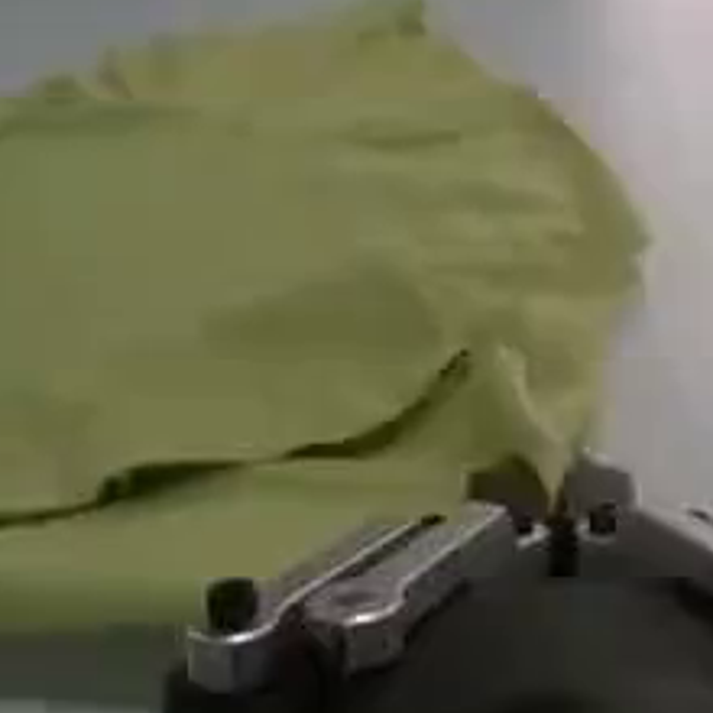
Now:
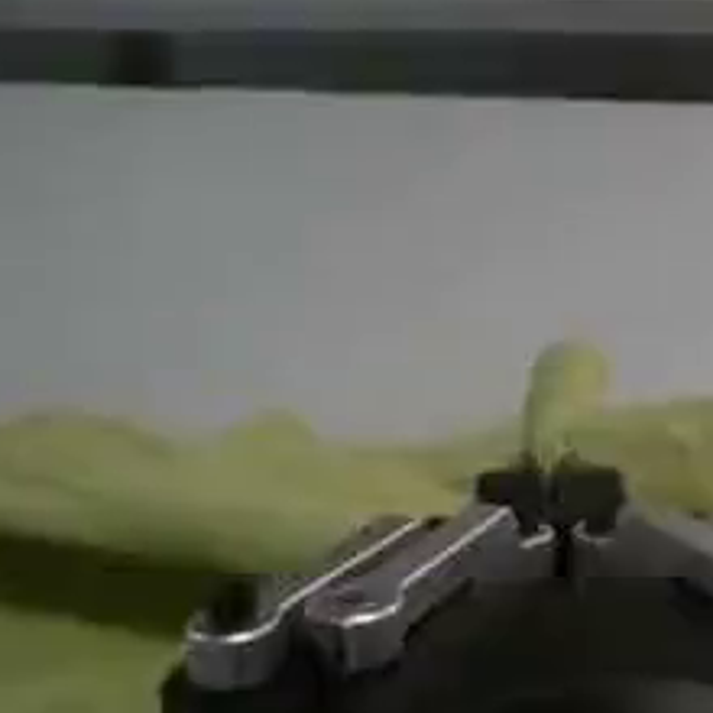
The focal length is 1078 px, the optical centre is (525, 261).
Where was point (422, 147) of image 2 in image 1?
out of view
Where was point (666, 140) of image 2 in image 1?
out of view
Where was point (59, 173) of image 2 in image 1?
out of view
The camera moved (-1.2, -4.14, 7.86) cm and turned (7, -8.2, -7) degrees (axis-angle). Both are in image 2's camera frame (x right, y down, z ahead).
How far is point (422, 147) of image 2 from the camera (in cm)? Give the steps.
In image 1: out of view, so can't triangulate
Depth ≈ 53.5 cm
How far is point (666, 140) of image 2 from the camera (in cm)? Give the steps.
In image 1: out of view, so can't triangulate
Depth ≈ 52.8 cm
